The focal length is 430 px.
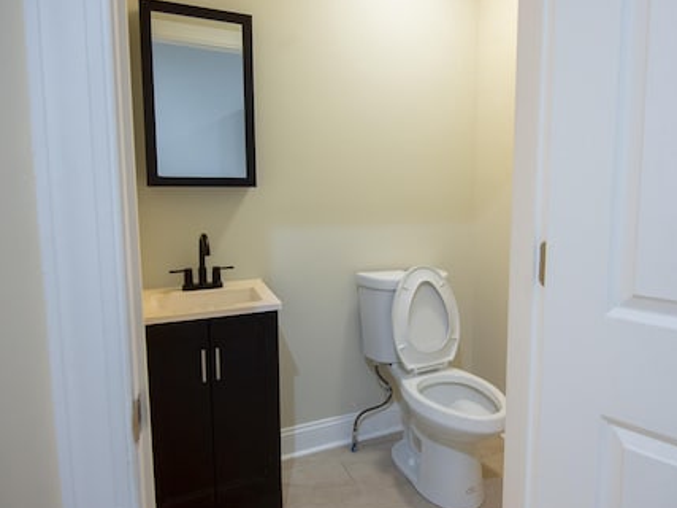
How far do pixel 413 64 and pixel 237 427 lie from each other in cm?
191

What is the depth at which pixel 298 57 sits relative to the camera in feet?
6.77

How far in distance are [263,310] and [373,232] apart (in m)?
0.83

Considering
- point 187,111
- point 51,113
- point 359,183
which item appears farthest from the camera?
point 359,183

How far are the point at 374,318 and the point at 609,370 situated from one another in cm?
144

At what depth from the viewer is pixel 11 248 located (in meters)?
0.64

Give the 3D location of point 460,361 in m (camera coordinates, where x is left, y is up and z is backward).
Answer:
(-0.74, -0.64, -2.57)

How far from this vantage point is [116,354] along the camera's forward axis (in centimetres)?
67

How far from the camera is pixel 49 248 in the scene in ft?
2.10

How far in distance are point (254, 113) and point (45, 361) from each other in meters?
1.54

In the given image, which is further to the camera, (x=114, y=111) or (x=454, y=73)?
(x=454, y=73)

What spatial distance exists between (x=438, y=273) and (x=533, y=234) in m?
1.28

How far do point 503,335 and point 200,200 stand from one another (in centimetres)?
164

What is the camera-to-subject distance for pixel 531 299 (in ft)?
2.89

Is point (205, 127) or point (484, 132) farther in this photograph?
point (484, 132)

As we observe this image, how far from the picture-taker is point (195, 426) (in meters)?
1.68

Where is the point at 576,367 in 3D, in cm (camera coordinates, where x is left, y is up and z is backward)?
(-46, -22, -80)

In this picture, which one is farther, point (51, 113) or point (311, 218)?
point (311, 218)

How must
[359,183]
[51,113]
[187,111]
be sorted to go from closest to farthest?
1. [51,113]
2. [187,111]
3. [359,183]

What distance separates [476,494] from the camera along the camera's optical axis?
1.82 m

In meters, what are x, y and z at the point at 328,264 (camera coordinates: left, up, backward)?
(0.03, -0.05, -2.24)

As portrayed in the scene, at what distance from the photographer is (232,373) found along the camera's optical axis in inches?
67.0

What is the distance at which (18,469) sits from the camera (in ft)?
2.24
